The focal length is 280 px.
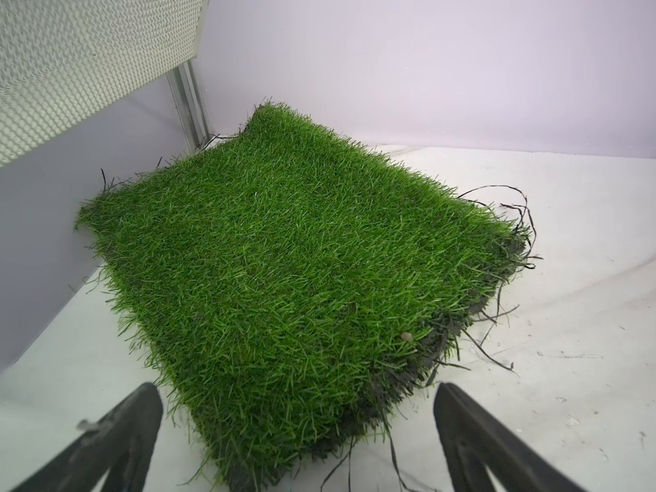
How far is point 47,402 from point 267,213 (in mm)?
197

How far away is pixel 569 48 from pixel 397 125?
0.628ft

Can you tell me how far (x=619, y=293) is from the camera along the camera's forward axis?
9.22 inches

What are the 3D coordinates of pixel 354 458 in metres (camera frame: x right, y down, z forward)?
(0.014, 0.108, 0.154)

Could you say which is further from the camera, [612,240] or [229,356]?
[612,240]

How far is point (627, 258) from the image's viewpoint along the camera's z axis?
0.259 metres

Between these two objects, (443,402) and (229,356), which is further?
(229,356)

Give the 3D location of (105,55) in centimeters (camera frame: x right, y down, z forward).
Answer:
(-11.3, -9.0, 12.8)

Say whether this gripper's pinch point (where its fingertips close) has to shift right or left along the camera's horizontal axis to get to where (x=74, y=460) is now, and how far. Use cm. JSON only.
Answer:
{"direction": "left", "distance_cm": 5.0}

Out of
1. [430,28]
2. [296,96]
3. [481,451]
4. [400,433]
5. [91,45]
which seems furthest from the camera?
[296,96]

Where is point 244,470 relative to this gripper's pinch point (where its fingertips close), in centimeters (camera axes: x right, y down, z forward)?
(-3.3, 5.6, 4.1)

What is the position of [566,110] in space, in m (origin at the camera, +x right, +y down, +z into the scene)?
(0.297, -0.160, 0.376)

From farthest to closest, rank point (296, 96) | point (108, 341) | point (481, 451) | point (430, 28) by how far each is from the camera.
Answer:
point (296, 96)
point (430, 28)
point (108, 341)
point (481, 451)

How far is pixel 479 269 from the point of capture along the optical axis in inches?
8.34

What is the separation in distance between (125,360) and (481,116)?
46.8 centimetres

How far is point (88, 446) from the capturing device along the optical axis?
0.063 m

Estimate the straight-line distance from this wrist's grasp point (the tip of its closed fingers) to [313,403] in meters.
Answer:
0.066

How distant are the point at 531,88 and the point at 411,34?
16.2cm

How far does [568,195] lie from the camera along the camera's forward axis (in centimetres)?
32.0

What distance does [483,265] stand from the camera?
0.213 meters

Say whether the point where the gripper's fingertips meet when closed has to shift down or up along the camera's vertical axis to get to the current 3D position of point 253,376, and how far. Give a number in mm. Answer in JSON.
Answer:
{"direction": "down", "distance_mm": 24}

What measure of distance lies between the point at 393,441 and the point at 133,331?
0.187 m

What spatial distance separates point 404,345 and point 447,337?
37 millimetres

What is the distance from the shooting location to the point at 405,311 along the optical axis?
18.4 centimetres

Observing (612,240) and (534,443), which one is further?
(612,240)

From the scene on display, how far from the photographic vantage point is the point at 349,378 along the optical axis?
0.530 feet

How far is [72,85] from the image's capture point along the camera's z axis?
11.7cm
